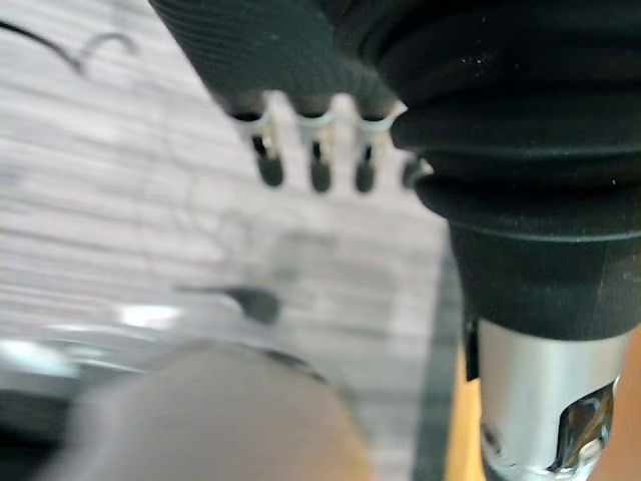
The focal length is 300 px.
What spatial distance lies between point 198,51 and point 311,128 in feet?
0.243

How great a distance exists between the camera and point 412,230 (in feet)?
2.197

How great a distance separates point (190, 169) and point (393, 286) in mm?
452

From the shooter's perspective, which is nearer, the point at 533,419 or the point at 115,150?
the point at 533,419

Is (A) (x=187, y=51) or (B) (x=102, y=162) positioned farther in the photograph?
(B) (x=102, y=162)

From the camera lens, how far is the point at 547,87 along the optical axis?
0.050 metres

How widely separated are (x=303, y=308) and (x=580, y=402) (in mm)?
523

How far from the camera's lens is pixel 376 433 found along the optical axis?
1.946ft

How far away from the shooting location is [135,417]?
183 millimetres

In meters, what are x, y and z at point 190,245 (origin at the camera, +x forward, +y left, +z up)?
(0.530, 0.243, 0.009)

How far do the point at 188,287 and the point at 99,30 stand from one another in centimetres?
47.4

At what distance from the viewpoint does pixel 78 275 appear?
0.477 m

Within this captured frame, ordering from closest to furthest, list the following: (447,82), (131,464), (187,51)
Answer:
(447,82)
(187,51)
(131,464)

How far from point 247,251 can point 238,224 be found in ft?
0.167

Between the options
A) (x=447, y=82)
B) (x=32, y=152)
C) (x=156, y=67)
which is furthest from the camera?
(x=156, y=67)

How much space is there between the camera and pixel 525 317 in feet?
0.215

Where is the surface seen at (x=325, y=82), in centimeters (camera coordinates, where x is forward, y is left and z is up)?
(10.6, 0.2, 5.8)

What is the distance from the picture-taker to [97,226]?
492 mm

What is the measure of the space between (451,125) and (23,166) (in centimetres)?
65.8

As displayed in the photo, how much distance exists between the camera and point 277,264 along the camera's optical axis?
573mm

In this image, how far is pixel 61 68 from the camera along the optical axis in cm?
50.1

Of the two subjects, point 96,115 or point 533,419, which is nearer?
point 533,419

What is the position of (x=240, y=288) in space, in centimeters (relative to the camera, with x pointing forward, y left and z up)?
(54.6, 16.1, -6.8)
